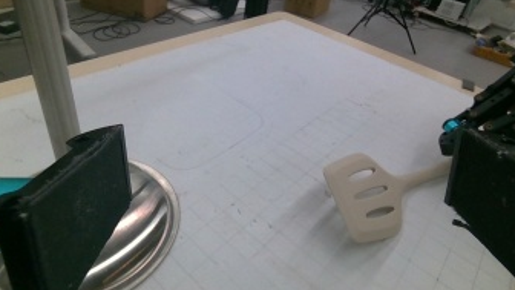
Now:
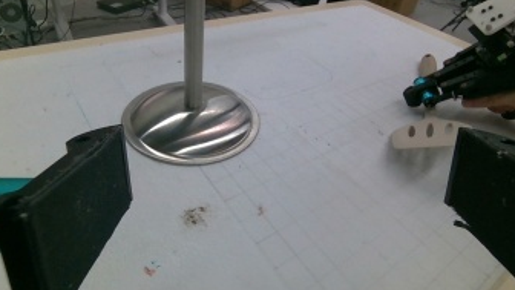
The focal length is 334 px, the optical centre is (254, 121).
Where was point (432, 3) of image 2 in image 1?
[344, 0]
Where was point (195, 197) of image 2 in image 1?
out of view
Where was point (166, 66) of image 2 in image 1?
[46, 138]
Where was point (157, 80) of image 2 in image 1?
[32, 164]
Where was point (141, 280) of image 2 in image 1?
out of view
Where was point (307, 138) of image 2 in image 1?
[243, 223]
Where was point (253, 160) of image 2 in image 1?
[175, 278]
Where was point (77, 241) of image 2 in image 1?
on the gripper
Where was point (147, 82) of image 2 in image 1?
[17, 169]
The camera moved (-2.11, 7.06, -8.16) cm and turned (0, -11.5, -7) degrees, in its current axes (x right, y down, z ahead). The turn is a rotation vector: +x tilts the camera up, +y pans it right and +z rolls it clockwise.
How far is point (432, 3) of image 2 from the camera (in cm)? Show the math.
Match in image 1: (344, 0)
Lens distortion: small
Without the rotation = (344, 0) rotated by (0, 11.5, 7) degrees = (437, 7)
Shift in x = 437 − 432 = 5 px, too small to triangulate
Estimated depth ≈ 317.2 cm
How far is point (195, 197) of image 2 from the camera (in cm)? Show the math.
Match in image 1: out of view, so can't triangulate
Estimated depth ≈ 28.6 cm
